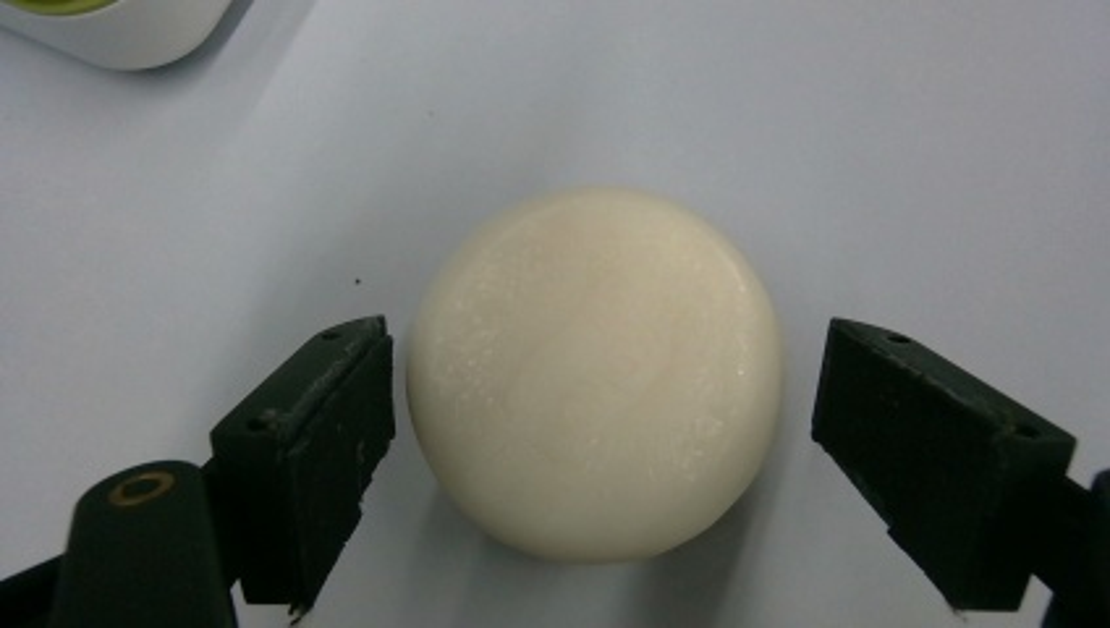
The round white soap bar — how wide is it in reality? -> 0.062 m.
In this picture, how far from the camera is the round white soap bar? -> 0.094 m.
